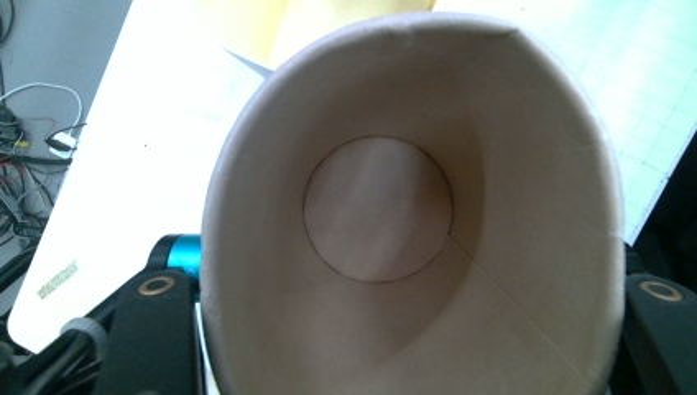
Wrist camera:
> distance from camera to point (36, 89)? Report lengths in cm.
Around 112.1 cm.
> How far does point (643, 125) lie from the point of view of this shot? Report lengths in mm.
Around 345 mm.
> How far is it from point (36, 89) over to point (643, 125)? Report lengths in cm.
Around 151.7 cm.
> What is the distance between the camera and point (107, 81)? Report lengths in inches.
Around 15.8 in.
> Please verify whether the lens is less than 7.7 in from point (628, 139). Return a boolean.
False
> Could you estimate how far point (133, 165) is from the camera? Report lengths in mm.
Around 397 mm.
